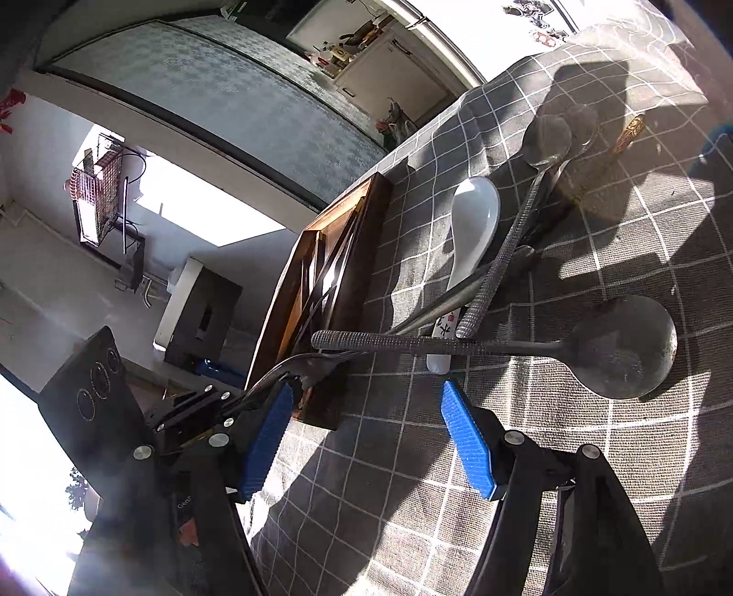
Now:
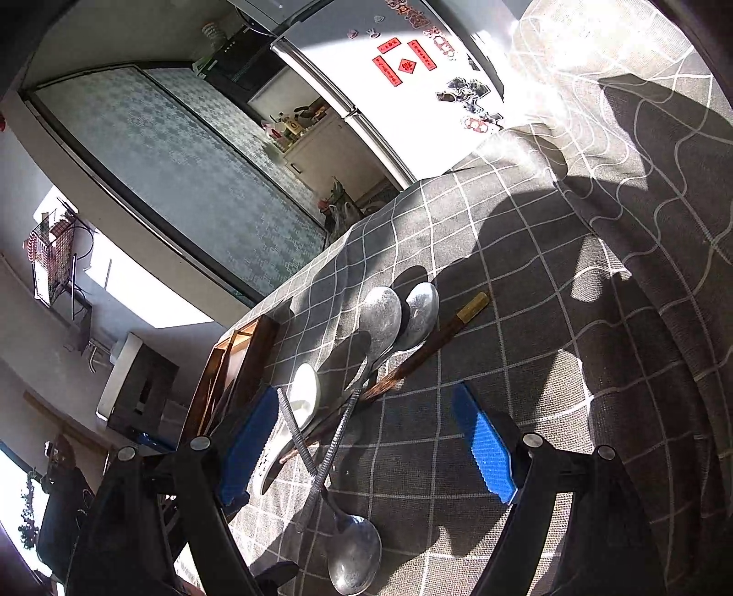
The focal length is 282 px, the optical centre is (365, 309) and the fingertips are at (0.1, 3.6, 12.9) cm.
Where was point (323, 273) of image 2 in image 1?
[443, 129]
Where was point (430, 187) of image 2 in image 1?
[543, 58]
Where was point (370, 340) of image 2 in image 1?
[540, 155]
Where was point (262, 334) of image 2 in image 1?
[377, 192]
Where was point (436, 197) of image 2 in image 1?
[553, 64]
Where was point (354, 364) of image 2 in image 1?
[524, 179]
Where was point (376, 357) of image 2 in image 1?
[553, 165]
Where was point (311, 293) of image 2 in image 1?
[434, 146]
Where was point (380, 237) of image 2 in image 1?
[505, 93]
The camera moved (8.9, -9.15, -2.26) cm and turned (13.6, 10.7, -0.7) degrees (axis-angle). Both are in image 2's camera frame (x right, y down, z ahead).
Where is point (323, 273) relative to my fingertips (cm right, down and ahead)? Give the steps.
In image 1: (443, 129)
Lens distortion: too large to triangulate
Depth ≈ 33.8 cm
Right of the camera = (x - centre x) × depth / focal length = (323 - 365) × 33.8 / 282 = -5.0 cm
Down from the camera = (y - centre y) × depth / focal length = (273 - 309) × 33.8 / 282 = -4.3 cm
From the fingertips = (right, down, depth) - fingertips = (-5.0, -4.3, 33.8) - (0.1, 3.6, 12.9) = (-5.1, -7.9, 20.9) cm
Between the fingers? no
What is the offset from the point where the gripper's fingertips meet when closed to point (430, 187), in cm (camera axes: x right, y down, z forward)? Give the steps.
In image 1: (543, 58)
Lens distortion: too large to triangulate
Depth ≈ 27.8 cm
Right of the camera ≈ 7.0 cm
Down from the camera ≈ -13.1 cm
From the fingertips = (right, down, depth) - fingertips = (7.0, -13.1, 27.8) - (0.1, 3.6, 12.9) = (6.9, -16.7, 14.9) cm
Between the fingers? no
